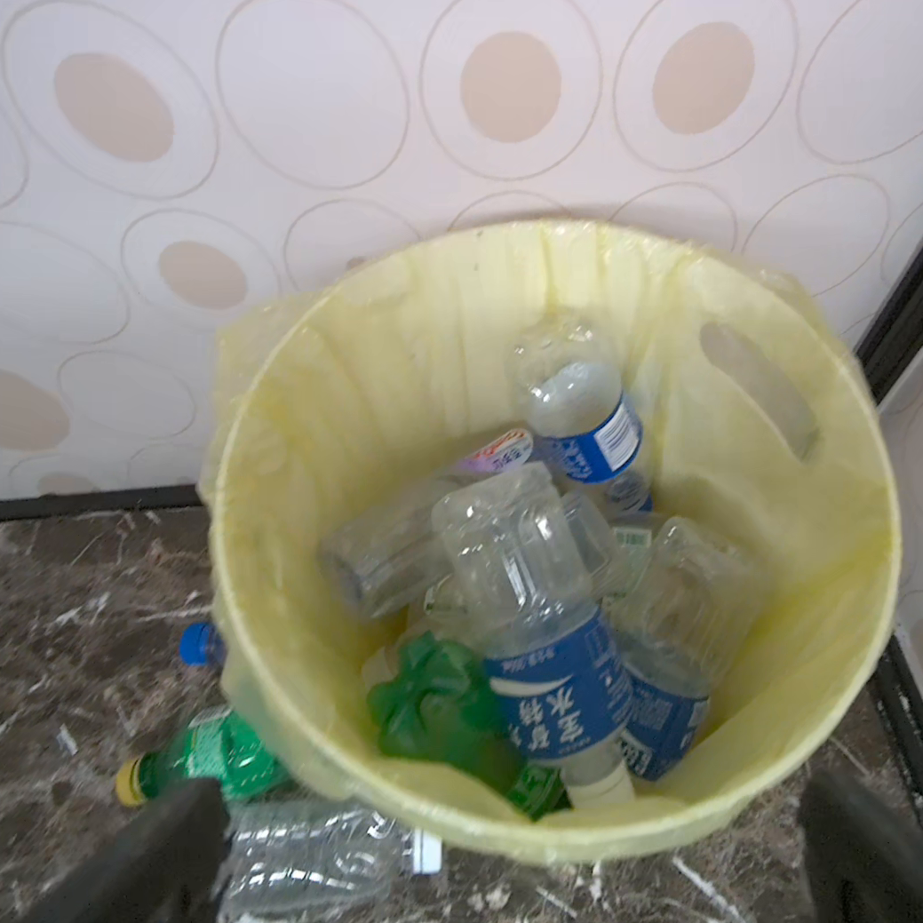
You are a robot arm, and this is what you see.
Moving the bin at (363, 370) toward the yellow cap at (126, 785): is that a move to the left or to the right in this view?
=> Left.
Given the location of the bin at (363, 370), what camera-frame translation (left/right, up/down, forward/back) would bring the green bottle at (215, 748) to it?
=> Right: 121 mm, then up: 224 mm, then back: 84 mm.
Tell me if the yellow cap at (126, 785) is up or down from the bin at (363, 370) in this photo.
=> Down.
Is the bin at (363, 370) thinner than 100 mm across? Answer yes or no.
=> No.
